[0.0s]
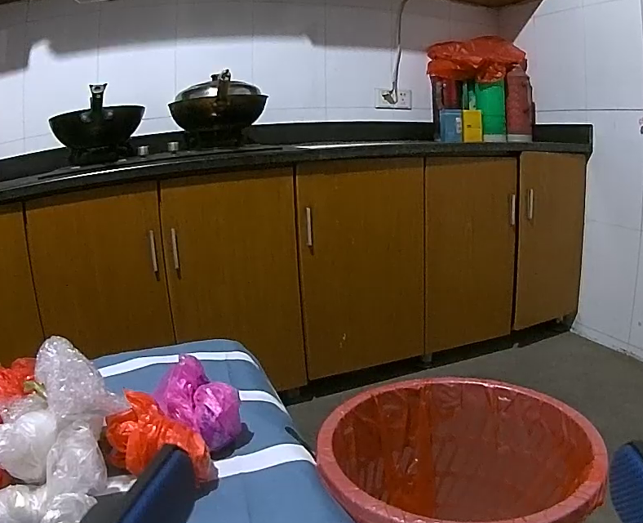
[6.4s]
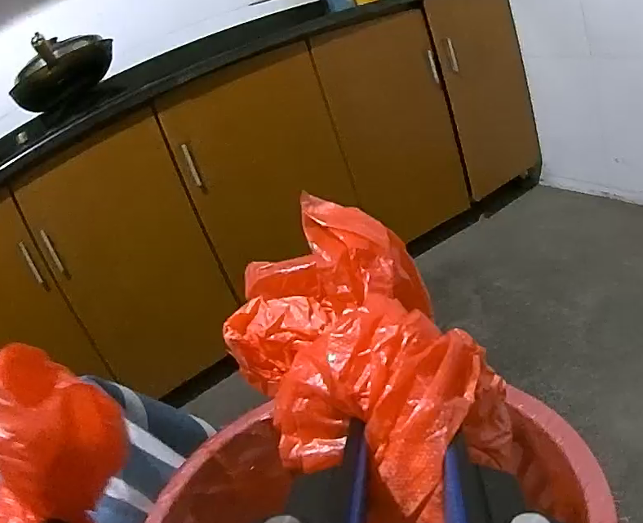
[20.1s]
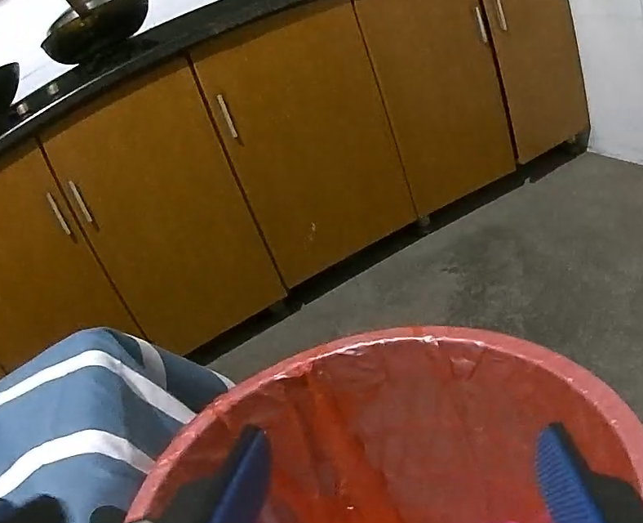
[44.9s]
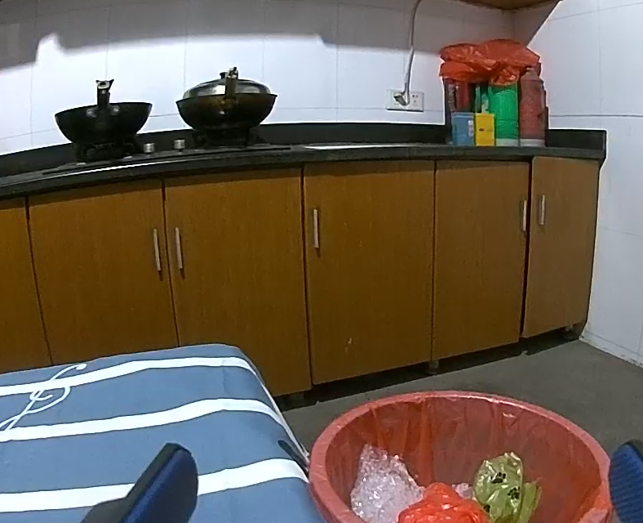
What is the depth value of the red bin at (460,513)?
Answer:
Approx. 0.35 m.
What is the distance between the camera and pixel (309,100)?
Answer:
Approx. 1.87 m.
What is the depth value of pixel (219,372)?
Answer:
Approx. 0.61 m.
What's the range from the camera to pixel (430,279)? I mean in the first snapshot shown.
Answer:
Approx. 1.58 m.
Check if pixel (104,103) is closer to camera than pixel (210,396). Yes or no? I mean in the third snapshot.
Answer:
No.
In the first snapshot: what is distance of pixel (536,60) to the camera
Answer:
Approx. 1.91 m.
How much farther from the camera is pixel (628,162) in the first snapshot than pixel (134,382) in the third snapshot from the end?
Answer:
0.35 m.
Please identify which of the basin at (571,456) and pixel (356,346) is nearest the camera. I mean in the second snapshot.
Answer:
Pixel (356,346).
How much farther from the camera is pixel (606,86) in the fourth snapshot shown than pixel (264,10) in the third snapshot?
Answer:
0.57 m.
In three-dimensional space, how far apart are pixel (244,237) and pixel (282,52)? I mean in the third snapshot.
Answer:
Approx. 0.45 m.
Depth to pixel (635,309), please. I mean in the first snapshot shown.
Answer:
Approx. 1.56 m.
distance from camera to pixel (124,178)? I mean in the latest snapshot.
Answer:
Approx. 1.20 m.
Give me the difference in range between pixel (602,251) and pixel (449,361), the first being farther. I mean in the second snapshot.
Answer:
Approx. 1.08 m.
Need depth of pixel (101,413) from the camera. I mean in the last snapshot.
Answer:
Approx. 0.53 m.
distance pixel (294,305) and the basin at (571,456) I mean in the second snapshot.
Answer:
Approx. 0.17 m.
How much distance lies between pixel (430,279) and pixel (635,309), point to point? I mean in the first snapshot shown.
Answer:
Approx. 0.79 m.
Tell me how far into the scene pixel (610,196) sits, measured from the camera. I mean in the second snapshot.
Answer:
Approx. 1.43 m.
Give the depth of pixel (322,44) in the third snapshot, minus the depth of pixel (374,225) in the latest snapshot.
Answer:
-0.33 m.
